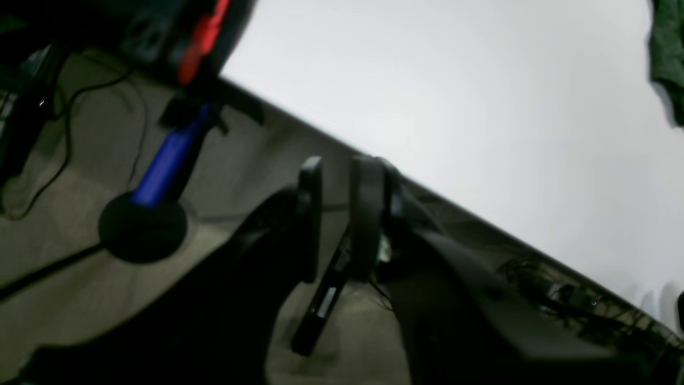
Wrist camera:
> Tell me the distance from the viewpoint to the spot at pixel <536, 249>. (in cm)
Somewhere near 24.9 centimetres.
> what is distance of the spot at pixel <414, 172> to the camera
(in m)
Close to 0.220 metres.
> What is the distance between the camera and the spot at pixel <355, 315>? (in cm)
88.3 centimetres.
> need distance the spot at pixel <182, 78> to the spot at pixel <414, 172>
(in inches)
About 6.6 inches apart.
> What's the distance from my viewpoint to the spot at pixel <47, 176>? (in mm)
Roughly 759 millimetres from the viewpoint.
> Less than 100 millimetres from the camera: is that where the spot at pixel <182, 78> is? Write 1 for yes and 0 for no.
0
